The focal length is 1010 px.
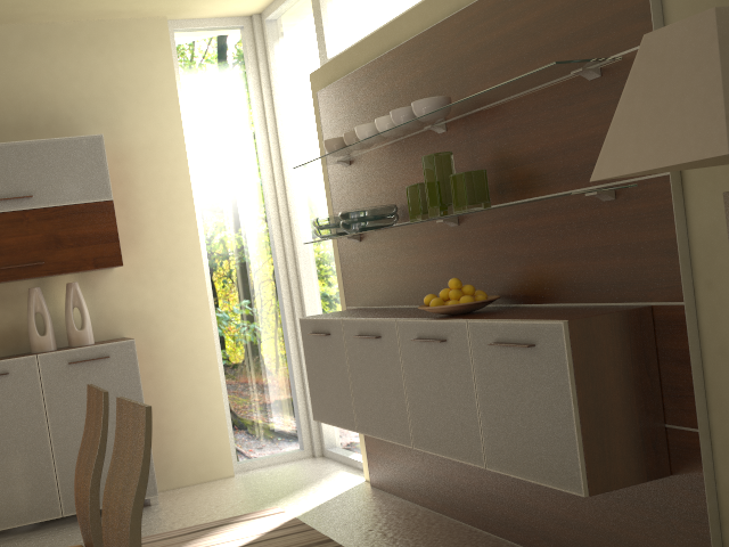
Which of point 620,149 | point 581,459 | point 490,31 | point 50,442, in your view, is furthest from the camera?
point 50,442

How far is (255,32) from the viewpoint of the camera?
267 inches

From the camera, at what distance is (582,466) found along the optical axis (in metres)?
3.22

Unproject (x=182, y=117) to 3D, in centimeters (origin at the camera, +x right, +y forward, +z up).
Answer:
(-118, 660, 101)

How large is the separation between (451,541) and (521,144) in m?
1.80

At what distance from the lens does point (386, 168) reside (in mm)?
5019

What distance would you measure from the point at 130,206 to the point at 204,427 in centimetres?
149

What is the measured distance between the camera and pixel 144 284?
6.36 m

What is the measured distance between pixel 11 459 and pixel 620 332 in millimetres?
3812

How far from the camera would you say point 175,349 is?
6.42 meters

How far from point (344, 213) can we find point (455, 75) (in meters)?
0.88

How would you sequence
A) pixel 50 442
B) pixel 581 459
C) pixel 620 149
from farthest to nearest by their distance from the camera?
pixel 50 442 > pixel 581 459 > pixel 620 149

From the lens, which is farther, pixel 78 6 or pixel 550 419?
pixel 78 6

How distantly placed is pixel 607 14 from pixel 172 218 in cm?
370

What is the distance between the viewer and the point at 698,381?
126 inches

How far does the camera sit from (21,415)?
570 centimetres

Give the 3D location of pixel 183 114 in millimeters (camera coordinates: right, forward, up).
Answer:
(-1178, 6602, 1033)

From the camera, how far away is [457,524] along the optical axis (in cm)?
476

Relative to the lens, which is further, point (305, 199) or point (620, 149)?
point (305, 199)

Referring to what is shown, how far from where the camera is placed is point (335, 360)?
505cm

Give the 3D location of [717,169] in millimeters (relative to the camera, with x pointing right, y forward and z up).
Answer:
(1041, 3070, 306)

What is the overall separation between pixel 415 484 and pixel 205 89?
3.03m

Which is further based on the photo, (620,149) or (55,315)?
(55,315)
